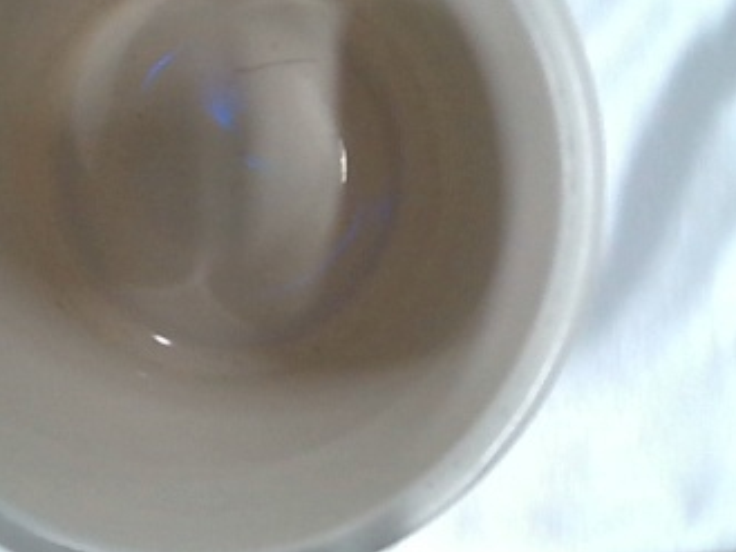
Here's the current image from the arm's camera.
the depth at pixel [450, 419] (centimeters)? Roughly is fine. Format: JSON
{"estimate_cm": 12}
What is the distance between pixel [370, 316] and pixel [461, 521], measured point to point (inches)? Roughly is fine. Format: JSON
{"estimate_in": 5}
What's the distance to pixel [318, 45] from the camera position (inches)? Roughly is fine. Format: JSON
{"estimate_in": 7}
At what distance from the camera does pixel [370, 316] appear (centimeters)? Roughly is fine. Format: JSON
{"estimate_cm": 18}
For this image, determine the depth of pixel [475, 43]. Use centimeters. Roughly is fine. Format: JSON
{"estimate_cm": 13}
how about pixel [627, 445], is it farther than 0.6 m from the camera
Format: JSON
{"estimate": false}
